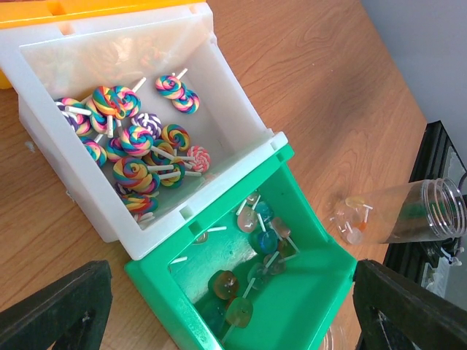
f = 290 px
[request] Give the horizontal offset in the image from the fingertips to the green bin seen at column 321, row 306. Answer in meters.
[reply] right 0.064 m
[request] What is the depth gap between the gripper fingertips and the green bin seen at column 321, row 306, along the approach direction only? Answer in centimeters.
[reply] 7.5 cm
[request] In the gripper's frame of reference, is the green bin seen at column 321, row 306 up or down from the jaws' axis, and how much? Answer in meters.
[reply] down 0.100 m
